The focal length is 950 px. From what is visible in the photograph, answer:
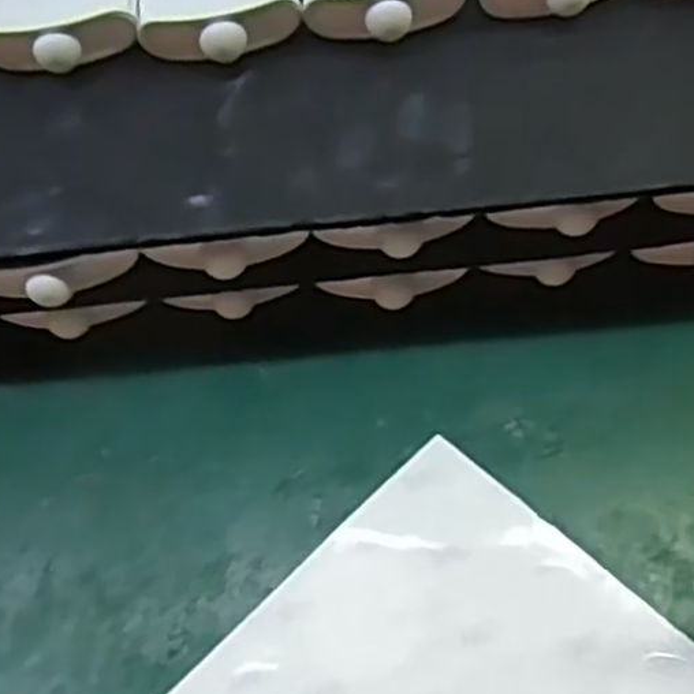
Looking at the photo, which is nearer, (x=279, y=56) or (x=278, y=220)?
(x=278, y=220)

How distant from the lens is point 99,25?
1.160ft

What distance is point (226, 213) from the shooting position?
0.318 meters

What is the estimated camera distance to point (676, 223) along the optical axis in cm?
33.2

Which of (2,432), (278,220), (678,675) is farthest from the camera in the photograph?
(2,432)

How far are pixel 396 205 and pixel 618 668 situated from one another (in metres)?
0.160

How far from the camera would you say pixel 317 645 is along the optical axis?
296 mm

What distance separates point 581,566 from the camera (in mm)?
298

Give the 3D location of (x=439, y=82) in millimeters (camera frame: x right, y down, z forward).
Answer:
(33, -94, 338)

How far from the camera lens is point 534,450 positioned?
0.327 m

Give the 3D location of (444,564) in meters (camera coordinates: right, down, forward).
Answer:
(0.032, 0.071, 0.304)

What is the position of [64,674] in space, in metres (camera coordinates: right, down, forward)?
(-0.090, 0.104, 0.302)

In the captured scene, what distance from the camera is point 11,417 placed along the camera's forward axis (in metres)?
0.356

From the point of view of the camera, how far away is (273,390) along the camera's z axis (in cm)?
34.9

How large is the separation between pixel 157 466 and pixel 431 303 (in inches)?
4.57

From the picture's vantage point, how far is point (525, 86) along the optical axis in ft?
1.082

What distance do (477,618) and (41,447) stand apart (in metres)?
0.168

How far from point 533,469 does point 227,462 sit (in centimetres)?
10.7

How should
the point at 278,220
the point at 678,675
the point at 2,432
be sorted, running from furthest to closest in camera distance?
the point at 2,432
the point at 278,220
the point at 678,675

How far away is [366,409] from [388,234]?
6.3cm

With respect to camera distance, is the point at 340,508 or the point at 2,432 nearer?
the point at 340,508

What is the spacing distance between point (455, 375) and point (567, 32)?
0.432ft

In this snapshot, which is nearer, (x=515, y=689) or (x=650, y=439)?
(x=515, y=689)
